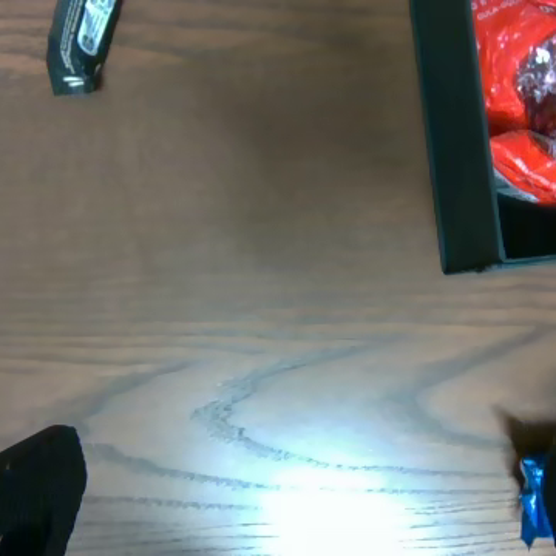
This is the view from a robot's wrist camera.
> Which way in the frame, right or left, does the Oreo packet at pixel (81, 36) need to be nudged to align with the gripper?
right
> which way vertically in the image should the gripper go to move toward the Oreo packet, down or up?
up
